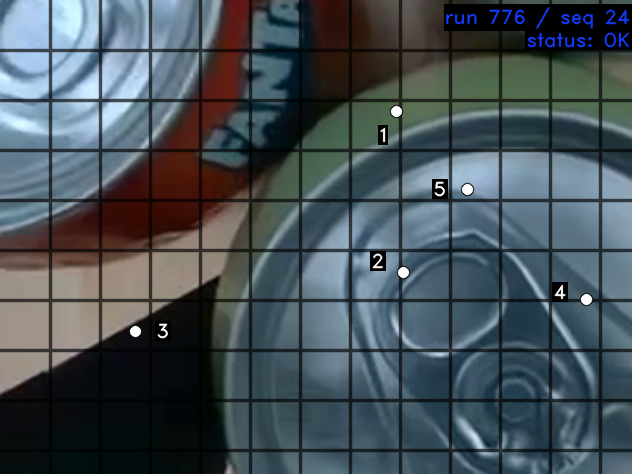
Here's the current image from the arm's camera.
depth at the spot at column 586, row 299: 7.5 cm
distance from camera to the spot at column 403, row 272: 7.7 cm
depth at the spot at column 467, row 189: 7.4 cm
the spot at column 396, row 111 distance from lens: 7.8 cm
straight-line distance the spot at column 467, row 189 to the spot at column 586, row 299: 1.6 cm
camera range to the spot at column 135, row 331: 9.1 cm
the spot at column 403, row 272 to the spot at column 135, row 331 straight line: 3.2 cm
